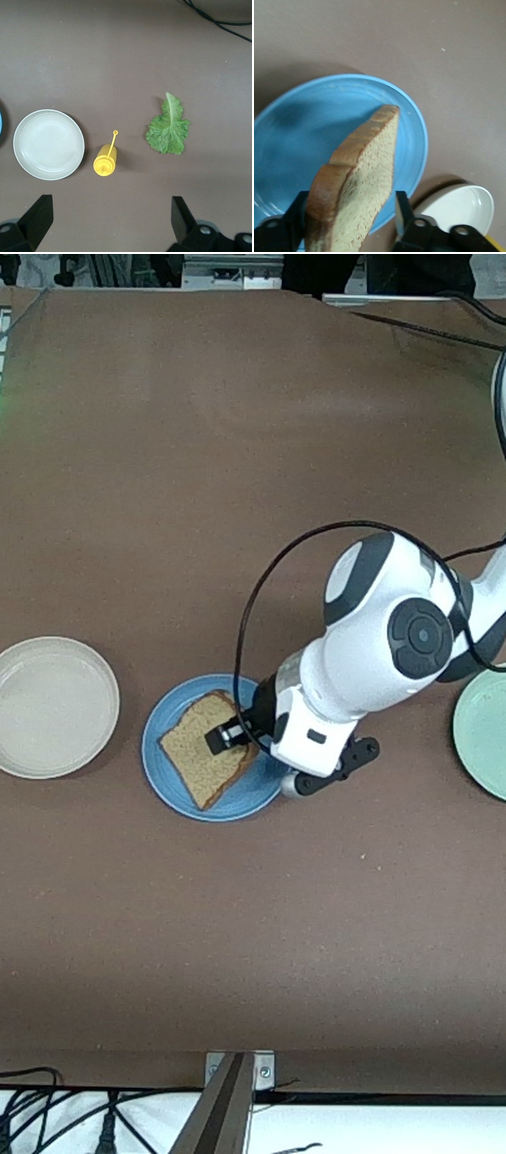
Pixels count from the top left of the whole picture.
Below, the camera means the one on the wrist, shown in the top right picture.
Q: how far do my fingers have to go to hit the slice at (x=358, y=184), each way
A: 0.6cm to the right, 2.4cm up, 2.7cm back
